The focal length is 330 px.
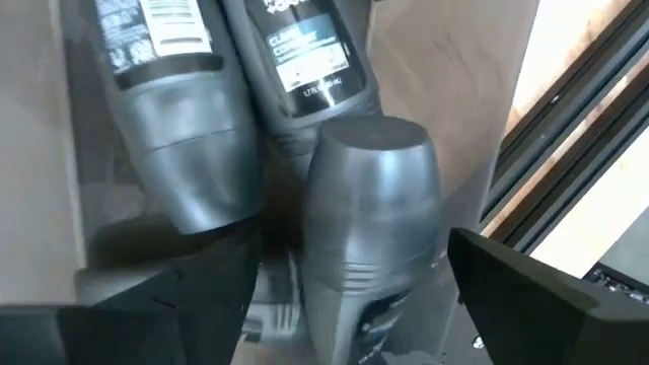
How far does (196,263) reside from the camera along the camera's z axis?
0.076 metres

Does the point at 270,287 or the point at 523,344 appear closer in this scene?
the point at 523,344

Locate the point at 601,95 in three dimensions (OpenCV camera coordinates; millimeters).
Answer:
(184, -59, 215)

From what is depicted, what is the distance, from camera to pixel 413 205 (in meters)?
0.088

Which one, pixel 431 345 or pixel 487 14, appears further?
pixel 431 345

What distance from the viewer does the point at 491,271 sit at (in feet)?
0.273

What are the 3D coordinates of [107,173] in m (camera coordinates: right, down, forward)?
(-0.090, -0.004, 0.136)

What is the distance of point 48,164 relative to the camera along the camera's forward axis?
5.06 inches

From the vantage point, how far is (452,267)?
104 mm

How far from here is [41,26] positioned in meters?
0.115

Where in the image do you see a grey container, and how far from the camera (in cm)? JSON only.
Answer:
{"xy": [370, 203], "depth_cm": 8.6}

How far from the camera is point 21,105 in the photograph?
120 millimetres

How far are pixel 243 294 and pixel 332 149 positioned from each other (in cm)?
4.7

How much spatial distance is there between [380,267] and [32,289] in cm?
15.1

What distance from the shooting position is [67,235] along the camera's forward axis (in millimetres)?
139

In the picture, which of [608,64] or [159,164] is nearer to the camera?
[159,164]

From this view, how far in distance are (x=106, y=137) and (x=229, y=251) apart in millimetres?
88

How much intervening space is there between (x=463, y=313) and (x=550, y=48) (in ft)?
0.601
